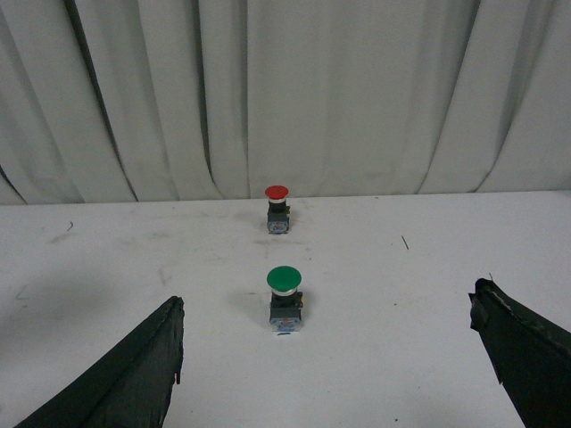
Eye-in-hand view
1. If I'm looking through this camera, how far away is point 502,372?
around 8.9cm
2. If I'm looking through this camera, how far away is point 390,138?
around 63.2cm
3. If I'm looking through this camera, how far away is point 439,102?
around 60.2cm
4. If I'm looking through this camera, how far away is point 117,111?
around 58.8cm
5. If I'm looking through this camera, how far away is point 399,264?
around 52.6cm
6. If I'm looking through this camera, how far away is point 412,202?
around 68.4cm
